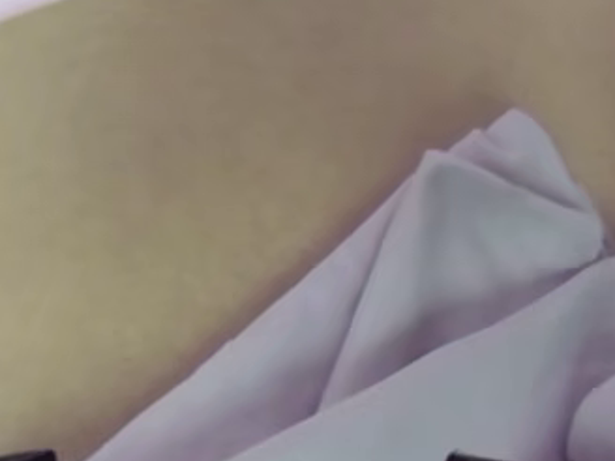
- the surface at (231, 405) distance from viewpoint: 20 centimeters
- depth order the surface at (306, 431) vs the surface at (439, 216) - farther: The surface at (439, 216)
- depth at the surface at (447, 265): 23 centimeters
- camera-to-surface at (419, 30) distance: 29 centimeters
- range to the surface at (246, 267): 23 centimeters
